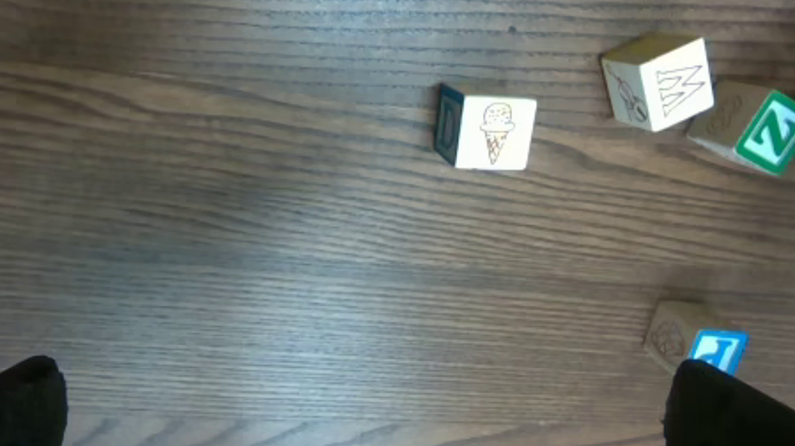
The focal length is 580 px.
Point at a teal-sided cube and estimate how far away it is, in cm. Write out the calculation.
Position in the image: (755, 126)
Opposite edges: (736, 160), (771, 90)
Size in the image = sqrt((771 - 736)^2 + (160 - 90)^2) = 78 px
Actual size ≈ 3.2 cm
Depth = focal length * actual size / size in the image = 580 * 3.2 / 78 = 23.8 cm
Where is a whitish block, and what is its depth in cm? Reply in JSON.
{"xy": [657, 69], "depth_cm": 22.8}
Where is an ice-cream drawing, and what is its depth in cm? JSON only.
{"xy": [500, 124], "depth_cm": 22.4}
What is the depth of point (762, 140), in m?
0.25
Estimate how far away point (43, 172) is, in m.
0.23
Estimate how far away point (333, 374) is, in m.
0.28
